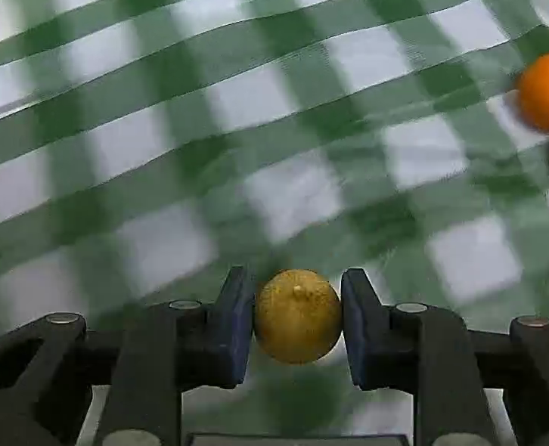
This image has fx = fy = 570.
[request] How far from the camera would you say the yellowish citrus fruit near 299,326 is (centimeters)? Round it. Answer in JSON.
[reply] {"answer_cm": 13}
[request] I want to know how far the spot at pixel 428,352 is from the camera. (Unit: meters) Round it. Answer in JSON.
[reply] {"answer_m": 0.09}
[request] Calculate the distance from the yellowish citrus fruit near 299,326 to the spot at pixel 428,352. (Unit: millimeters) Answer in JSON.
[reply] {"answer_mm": 44}
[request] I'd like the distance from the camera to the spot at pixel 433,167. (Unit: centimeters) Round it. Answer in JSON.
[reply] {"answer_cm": 24}
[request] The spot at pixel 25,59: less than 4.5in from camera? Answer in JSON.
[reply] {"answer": false}
